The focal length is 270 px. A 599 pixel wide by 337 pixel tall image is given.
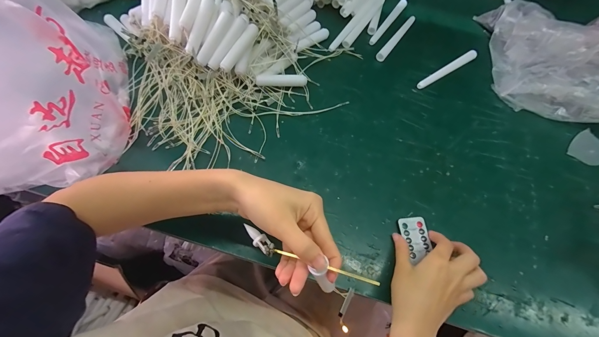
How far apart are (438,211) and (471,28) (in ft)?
1.44

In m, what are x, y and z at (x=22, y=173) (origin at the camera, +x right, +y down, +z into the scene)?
(-0.340, 0.006, 0.328)

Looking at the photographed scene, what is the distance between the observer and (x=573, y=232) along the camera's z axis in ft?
1.34

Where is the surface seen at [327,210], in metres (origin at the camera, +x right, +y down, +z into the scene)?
(0.041, 0.061, 0.387)

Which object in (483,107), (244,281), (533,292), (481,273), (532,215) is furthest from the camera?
(244,281)

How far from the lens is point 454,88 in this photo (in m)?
0.51

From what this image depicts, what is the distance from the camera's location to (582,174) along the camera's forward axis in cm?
44.8

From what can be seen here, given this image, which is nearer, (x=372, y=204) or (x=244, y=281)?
(x=372, y=204)

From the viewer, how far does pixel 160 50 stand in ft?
1.38

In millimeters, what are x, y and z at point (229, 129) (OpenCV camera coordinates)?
(-113, -63, 433)

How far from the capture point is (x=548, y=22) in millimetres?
523

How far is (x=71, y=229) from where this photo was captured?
26.2cm

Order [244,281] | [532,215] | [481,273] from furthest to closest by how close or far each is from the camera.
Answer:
[244,281] → [532,215] → [481,273]

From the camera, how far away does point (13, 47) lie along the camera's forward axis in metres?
0.29

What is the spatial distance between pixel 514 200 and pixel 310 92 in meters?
0.37

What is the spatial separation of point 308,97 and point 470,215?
1.039ft

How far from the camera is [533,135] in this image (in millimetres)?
474

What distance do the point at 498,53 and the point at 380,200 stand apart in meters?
0.43

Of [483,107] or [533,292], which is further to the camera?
[483,107]

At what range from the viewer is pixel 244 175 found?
0.27 meters

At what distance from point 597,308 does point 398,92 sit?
0.42 meters

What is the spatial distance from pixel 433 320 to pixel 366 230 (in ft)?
0.42

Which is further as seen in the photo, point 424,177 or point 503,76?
point 503,76
